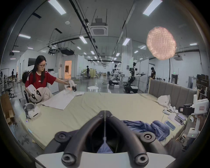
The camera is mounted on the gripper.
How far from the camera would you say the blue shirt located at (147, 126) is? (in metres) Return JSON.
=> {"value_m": 0.333}
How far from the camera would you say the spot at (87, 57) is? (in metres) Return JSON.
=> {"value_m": 7.657}
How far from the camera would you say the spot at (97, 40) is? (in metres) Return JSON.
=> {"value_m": 6.236}
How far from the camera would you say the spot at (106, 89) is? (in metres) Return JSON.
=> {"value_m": 3.539}
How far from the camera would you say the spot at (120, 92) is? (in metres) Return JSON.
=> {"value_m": 2.898}
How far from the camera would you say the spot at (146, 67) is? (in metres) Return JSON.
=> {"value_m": 2.634}
